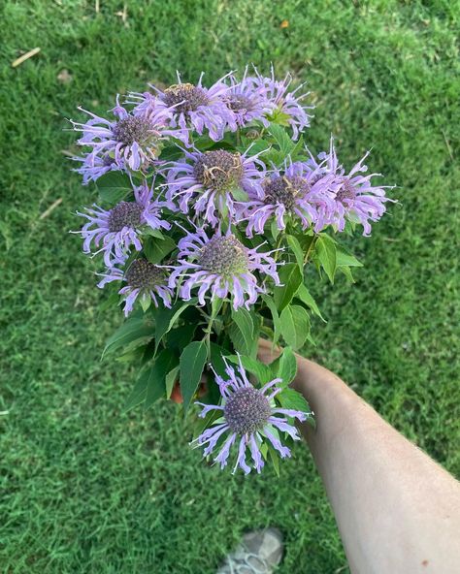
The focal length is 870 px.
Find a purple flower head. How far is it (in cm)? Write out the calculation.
Location: (246, 421)
Endpoints: (233, 472), (274, 379)
Apparent size = sqrt((274 - 233)^2 + (472 - 379)^2) = 102 px
Real size ≈ 5.6 cm
Distance = focal length * real size / apparent size = 870 * 5.6 / 102 = 47.8 cm
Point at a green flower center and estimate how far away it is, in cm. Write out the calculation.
Location: (224, 257)
Endpoints: (200, 254), (248, 260)
Apparent size = sqrt((248 - 200)^2 + (260 - 254)^2) = 48 px
Real size ≈ 2.5 cm
Distance = focal length * real size / apparent size = 870 * 2.5 / 48 = 45.3 cm
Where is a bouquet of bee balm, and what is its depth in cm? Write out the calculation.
Location: (217, 248)
Endpoints: (200, 77), (235, 469)
Apparent size = sqrt((235 - 200)^2 + (469 - 77)^2) = 394 px
Real size ≈ 21.4 cm
Distance = focal length * real size / apparent size = 870 * 21.4 / 394 = 47.3 cm
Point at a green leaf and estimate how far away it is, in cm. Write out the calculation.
Location: (191, 369)
Endpoints: (184, 410), (197, 341)
Apparent size = sqrt((197 - 184)^2 + (410 - 341)^2) = 70 px
Real size ≈ 4.0 cm
Distance = focal length * real size / apparent size = 870 * 4.0 / 70 = 49.7 cm
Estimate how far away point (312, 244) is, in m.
0.480
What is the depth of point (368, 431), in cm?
53.9
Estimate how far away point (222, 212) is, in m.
0.445
